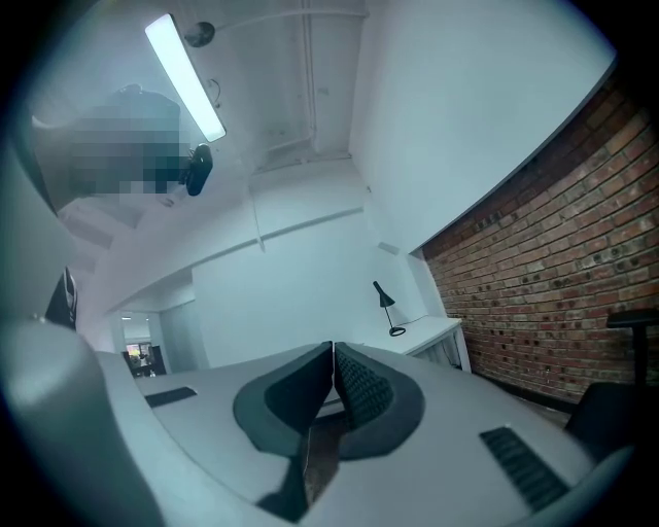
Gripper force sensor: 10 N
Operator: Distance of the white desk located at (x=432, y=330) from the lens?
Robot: Close to 0.92 m.
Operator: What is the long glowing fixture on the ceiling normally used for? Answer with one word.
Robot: lighting
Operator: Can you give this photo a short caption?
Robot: Gripper's view of a white-walled room
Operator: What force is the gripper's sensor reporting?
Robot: 10 N
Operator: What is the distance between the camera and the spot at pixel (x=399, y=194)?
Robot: About 1.24 m from the camera.
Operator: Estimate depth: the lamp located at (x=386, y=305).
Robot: Somewhere near 1.21 m.
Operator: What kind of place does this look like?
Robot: an indoor office-like room
